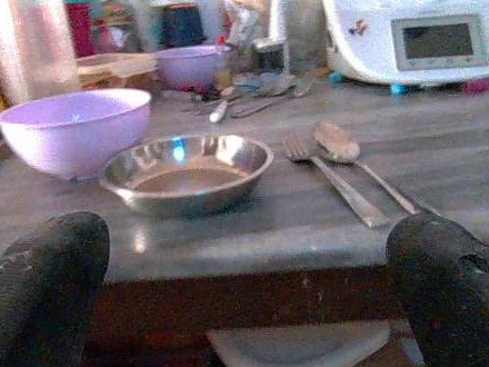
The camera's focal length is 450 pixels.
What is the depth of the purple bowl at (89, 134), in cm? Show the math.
Real span ≈ 12.7 cm
Edges: (5, 142), (146, 129)
Apparent span = √((146 − 5)² + (142 − 129)²) = 142 px
Distance = focal length × real span / apparent span = 450 × 12.7 / 142 = 40.2 cm
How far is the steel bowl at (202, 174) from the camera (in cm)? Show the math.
Real span ≈ 13.1 cm
Edges: (99, 181), (265, 170)
Apparent span = √((265 − 99)² + (181 − 170)²) = 166 px
Distance = focal length × real span / apparent span = 450 × 13.1 / 166 = 35.5 cm
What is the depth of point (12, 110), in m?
0.446
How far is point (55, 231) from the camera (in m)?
0.086
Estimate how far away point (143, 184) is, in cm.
38.3
